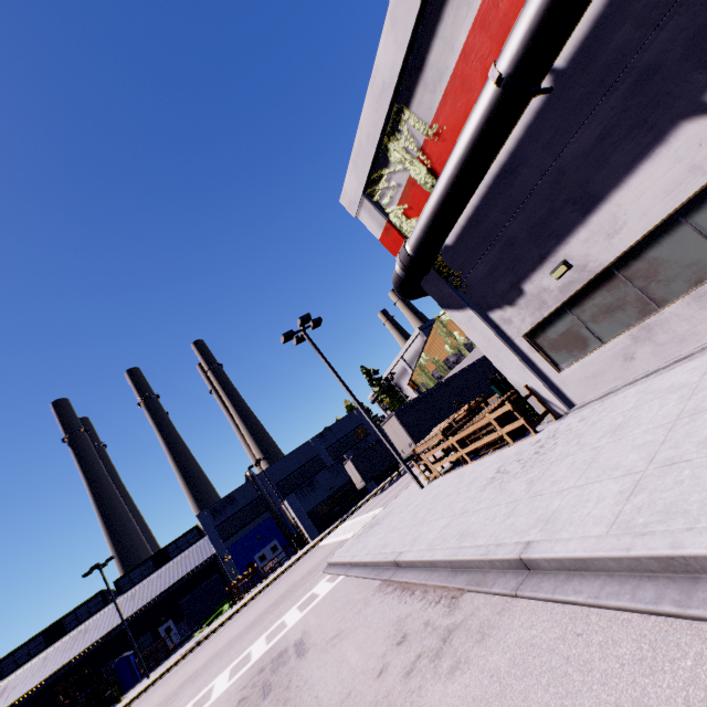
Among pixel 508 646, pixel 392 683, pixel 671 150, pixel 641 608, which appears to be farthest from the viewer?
pixel 671 150

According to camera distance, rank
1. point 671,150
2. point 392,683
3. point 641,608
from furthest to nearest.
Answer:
1. point 671,150
2. point 392,683
3. point 641,608

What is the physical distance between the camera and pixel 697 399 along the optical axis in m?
5.32

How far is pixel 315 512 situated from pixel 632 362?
3469 centimetres

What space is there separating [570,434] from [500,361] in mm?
3794

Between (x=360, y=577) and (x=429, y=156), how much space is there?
1301cm

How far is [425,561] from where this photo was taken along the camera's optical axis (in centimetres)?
752

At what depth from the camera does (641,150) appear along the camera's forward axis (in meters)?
6.89

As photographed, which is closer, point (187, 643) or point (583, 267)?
point (583, 267)

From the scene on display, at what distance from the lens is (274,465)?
46.0m

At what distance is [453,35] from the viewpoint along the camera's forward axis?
337 inches

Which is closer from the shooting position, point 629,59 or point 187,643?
point 629,59

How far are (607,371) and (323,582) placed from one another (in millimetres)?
13146

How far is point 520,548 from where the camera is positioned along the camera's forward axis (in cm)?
505

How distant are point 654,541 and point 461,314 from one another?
30.0ft

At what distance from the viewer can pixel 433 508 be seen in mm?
11109

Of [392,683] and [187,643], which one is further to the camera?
[187,643]

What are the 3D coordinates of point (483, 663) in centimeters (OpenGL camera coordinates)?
(148, -353, -403)

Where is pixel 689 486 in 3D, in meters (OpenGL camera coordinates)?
(3.57, -1.41, -3.75)

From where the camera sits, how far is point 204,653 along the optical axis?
20.8 meters

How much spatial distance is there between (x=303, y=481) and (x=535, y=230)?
4339cm

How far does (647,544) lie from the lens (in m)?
3.41

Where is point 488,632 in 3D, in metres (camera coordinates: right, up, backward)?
(1.70, -3.50, -4.44)
